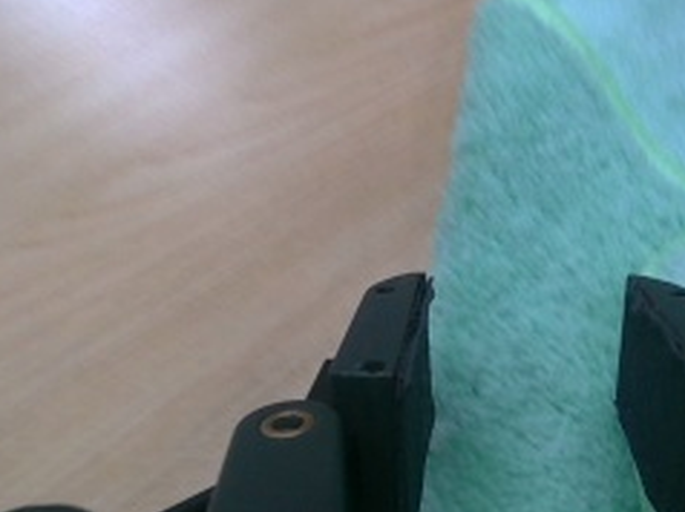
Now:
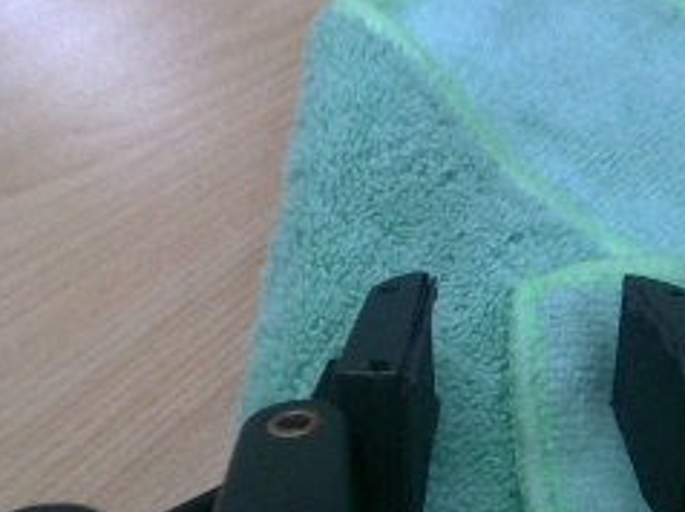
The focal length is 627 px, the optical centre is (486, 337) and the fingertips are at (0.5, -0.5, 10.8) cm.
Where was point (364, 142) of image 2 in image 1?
[533, 128]
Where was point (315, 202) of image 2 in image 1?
[487, 180]
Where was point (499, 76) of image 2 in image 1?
[648, 61]
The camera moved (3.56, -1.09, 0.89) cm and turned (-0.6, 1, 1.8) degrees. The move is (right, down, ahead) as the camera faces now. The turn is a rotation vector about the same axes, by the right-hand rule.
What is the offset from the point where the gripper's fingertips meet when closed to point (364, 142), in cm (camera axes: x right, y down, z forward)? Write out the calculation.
Match in image 1: (533, 128)
Lens distortion: small
With the camera's turn undone = (533, 128) rotated by (0.6, -1, -1.8) degrees = (515, 120)
Shift in x = 515 - 364 = 151 px
Pixels from centre = 515 - 486 = 29 px
Depth = (focal length × move right - pixels from centre × move ahead) / shift = (627 × 3.56 - 29 × 0.89) / 151 = (2232.12 - 25.81) / 151 = 2206.31 / 151 = 14.6 cm
Right of the camera = (x - centre x) × depth / focal length = (364 - 486) × 14.6 / 627 = -2.8 cm
Down from the camera = (y - centre y) × depth / focal length = (142 - 337) × 14.6 / 627 = -4.5 cm
From the fingertips = (right, down, depth) - fingertips = (-2.8, -4.5, 14.6) - (0.5, -0.5, 10.8) = (-3.3, -4.0, 3.8) cm
Between the fingers? no
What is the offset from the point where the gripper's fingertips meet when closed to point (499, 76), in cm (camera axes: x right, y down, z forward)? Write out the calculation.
Match in image 1: (648, 61)
Lens distortion: small
With the camera's turn undone = (648, 61) rotated by (0.6, -1, -1.8) degrees = (628, 50)
Shift in x = 628 - 499 = 129 px
Pixels from centre = 628 - 486 = 142 px
Depth = (focal length × move right - pixels from centre × move ahead) / shift = (627 × 3.56 - 142 × 0.89) / 129 = (2232.12 - 126.38) / 129 = 2105.74 / 129 = 16.3 cm
Right of the camera = (x - centre x) × depth / focal length = (499 - 486) × 16.3 / 627 = 0.3 cm
Down from the camera = (y - centre y) × depth / focal length = (76 - 337) × 16.3 / 627 = -6.8 cm
From the fingertips = (right, down, depth) - fingertips = (0.3, -6.8, 16.3) - (0.5, -0.5, 10.8) = (-0.2, -6.3, 5.5) cm
Between the fingers? no
